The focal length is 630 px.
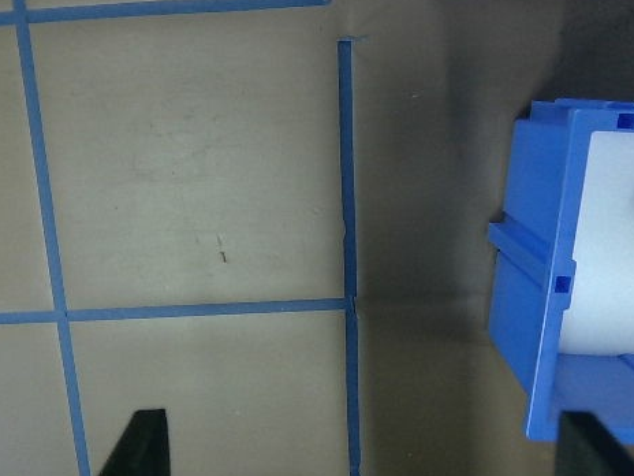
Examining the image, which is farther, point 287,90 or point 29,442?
point 29,442

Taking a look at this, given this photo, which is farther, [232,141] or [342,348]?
[342,348]

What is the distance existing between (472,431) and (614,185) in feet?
0.769

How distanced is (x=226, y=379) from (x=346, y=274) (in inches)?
5.40

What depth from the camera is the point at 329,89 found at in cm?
47.5

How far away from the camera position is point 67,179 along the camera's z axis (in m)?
0.492

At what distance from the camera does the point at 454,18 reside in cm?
46.3

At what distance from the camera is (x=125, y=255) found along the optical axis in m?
0.508

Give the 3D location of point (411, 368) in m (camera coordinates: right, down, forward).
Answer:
(0.079, 0.109, 0.534)

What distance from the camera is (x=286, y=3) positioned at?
1.507 ft

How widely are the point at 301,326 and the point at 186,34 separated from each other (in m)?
0.246

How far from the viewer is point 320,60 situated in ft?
1.542

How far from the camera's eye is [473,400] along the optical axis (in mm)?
541

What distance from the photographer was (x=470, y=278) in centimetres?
51.4

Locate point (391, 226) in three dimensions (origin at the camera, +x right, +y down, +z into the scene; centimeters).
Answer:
(5.9, -0.9, 50.3)

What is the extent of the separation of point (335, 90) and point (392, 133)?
0.179 ft

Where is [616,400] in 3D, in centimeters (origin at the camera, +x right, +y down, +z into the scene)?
(20.0, 10.8, 43.0)

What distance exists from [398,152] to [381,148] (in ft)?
0.043

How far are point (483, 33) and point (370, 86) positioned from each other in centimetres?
9.0

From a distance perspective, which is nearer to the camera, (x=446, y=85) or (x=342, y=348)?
(x=446, y=85)

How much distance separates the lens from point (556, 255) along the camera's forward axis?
37.0 centimetres
